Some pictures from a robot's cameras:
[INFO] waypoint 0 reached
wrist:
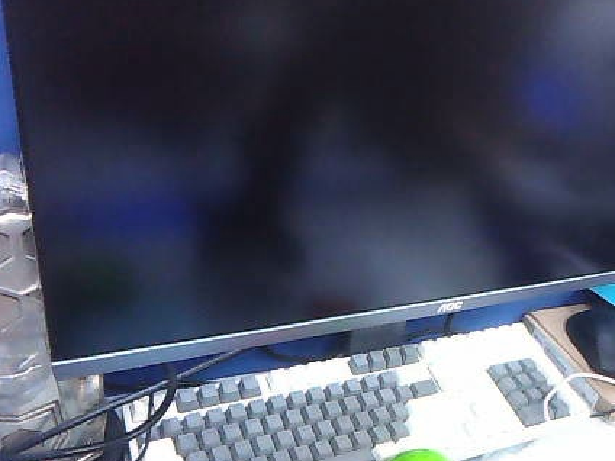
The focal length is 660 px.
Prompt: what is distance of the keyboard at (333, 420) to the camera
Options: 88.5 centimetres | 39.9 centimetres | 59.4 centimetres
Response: 59.4 centimetres

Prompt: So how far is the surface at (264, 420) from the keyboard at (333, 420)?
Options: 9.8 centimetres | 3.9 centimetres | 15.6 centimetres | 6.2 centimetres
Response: 6.2 centimetres

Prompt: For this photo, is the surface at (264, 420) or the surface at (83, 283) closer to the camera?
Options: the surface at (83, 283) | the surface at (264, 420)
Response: the surface at (83, 283)

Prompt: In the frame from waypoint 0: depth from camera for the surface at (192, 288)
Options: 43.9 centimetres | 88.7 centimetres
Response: 43.9 centimetres

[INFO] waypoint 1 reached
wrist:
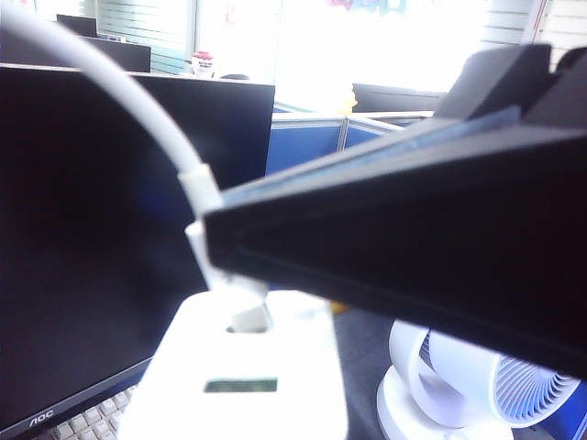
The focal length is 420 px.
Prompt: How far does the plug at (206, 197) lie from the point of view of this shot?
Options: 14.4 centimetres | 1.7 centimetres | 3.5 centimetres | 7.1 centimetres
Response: 7.1 centimetres

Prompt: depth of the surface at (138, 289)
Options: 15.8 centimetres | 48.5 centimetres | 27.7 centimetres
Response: 48.5 centimetres

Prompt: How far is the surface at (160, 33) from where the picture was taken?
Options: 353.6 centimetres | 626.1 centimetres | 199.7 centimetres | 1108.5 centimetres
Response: 353.6 centimetres

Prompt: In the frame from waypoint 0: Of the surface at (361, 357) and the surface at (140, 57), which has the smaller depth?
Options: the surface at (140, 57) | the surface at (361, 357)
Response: the surface at (140, 57)

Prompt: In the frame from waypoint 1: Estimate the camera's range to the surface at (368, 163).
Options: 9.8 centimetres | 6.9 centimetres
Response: 6.9 centimetres

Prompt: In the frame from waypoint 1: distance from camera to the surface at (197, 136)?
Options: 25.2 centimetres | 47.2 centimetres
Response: 47.2 centimetres

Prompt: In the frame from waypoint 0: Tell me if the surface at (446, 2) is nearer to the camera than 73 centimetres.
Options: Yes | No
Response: Yes

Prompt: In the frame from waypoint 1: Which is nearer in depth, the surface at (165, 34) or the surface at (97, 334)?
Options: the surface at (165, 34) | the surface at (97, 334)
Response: the surface at (97, 334)

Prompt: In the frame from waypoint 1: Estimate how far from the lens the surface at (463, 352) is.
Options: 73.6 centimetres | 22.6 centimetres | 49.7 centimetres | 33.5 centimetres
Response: 49.7 centimetres

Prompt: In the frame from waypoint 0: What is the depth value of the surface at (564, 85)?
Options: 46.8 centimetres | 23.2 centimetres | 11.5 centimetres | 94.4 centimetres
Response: 46.8 centimetres

